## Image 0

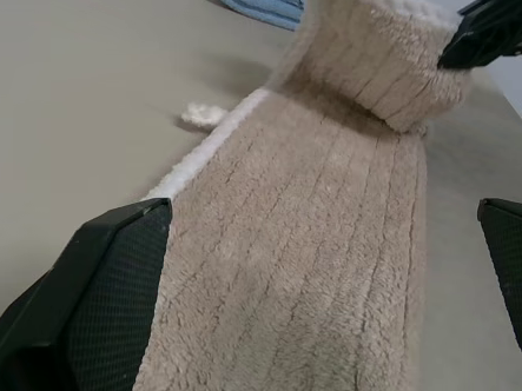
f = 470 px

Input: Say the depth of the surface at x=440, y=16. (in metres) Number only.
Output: 0.243
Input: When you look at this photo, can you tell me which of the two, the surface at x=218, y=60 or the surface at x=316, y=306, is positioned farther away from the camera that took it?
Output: surface at x=218, y=60
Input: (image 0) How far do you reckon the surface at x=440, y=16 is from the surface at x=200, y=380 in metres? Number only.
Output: 0.221
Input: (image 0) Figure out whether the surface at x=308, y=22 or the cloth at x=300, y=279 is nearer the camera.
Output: cloth at x=300, y=279
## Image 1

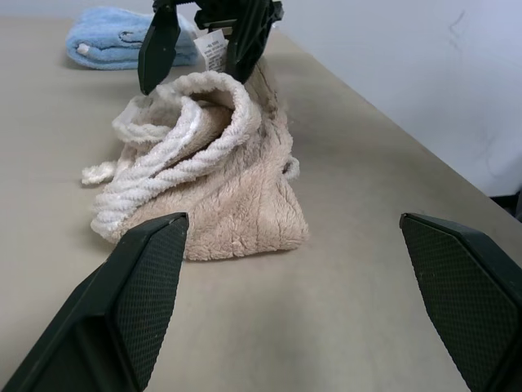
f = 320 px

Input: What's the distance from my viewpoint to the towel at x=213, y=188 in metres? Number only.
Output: 0.166
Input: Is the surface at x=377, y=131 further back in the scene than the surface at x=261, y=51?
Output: yes
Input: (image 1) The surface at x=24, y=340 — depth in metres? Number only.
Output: 0.125
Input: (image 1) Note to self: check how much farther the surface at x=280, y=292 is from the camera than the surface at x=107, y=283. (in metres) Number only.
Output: 0.083
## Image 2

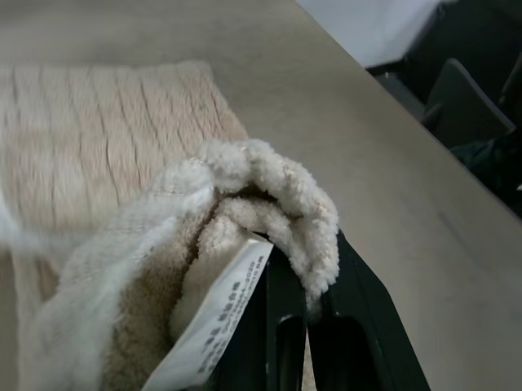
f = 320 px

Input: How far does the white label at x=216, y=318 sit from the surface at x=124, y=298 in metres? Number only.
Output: 0.020
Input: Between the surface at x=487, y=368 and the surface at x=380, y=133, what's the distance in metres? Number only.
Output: 0.147
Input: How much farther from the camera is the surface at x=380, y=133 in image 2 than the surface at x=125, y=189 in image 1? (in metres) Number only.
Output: 0.072
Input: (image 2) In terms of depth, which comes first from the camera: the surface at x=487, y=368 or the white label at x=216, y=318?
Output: white label at x=216, y=318
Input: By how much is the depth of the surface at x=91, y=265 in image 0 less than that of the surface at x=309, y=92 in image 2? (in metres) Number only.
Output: 0.162
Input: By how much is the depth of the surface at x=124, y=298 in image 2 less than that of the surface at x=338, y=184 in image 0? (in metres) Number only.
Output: 0.150
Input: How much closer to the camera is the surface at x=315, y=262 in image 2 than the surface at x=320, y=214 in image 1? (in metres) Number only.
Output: 0.130
